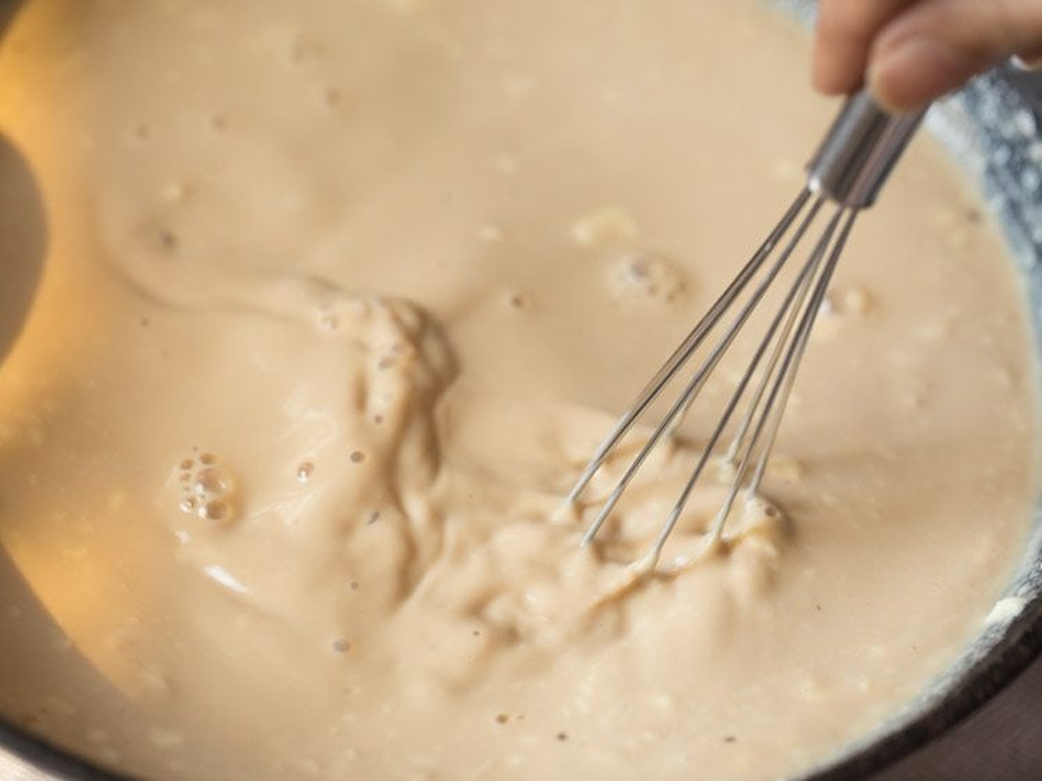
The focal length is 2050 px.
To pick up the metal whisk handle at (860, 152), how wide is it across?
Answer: 1.3 centimeters.
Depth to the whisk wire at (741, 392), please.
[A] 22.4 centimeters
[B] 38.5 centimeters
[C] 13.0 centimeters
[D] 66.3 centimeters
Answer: [B] 38.5 centimeters
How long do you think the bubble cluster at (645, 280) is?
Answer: 1.7 centimeters.
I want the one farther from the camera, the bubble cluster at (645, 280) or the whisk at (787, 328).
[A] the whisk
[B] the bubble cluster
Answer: [B] the bubble cluster
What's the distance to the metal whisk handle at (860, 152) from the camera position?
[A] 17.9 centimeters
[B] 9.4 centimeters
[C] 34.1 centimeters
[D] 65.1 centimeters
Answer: [C] 34.1 centimeters
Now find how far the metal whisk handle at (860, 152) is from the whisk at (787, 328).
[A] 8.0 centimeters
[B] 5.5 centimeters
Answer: [B] 5.5 centimeters
